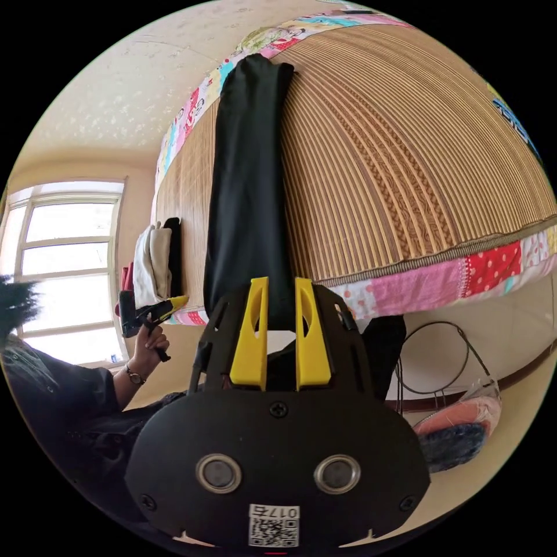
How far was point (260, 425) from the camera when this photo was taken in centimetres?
4.0

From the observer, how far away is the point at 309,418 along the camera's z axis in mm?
42

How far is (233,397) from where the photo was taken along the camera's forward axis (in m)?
0.048

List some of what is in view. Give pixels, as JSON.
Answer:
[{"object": "window", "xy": [64, 261]}, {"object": "pants", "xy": [249, 174]}, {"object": "patchwork quilt", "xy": [441, 278]}, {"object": "mat", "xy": [406, 145]}]

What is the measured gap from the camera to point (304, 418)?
4.2 cm
